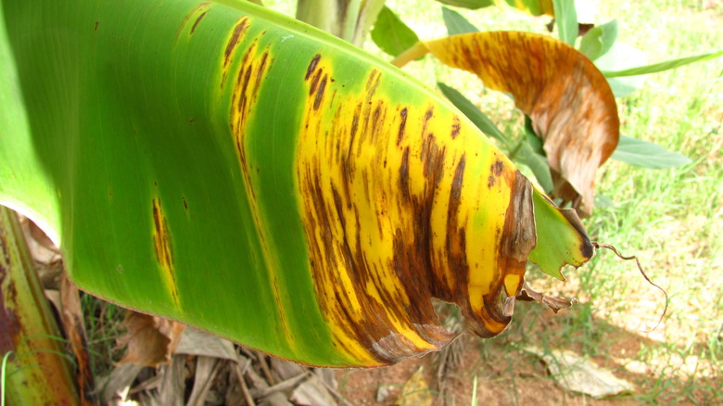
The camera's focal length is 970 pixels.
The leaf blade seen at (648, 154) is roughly 0.04 meters across.
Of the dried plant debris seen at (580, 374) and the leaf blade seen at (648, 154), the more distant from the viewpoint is the dried plant debris.
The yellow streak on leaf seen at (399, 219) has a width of 0.21 meters.
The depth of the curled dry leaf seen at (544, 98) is 1.23 meters.
